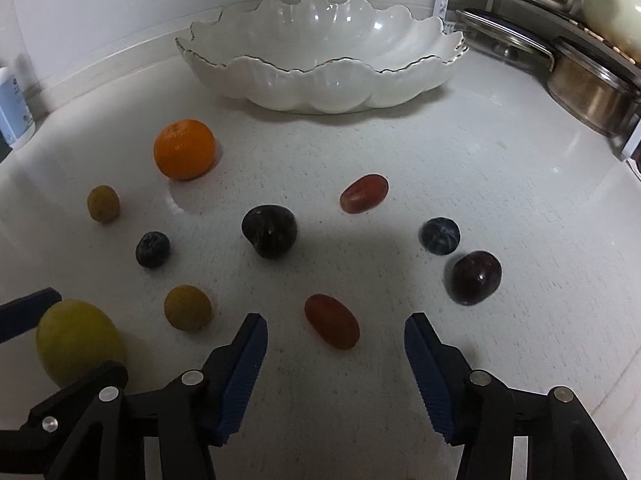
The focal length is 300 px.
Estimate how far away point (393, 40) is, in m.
0.313
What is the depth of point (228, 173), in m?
0.198
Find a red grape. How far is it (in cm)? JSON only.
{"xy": [332, 321], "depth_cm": 12.8}
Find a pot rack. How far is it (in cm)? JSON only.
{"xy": [552, 19], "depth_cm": 37.4}
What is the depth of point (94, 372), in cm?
8.3
